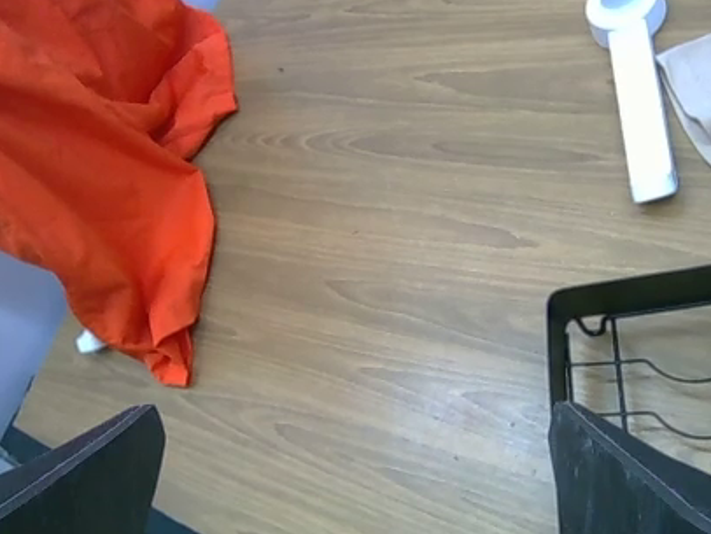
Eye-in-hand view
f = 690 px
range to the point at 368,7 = 765 mm
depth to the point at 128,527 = 128 mm
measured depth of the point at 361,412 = 550 mm
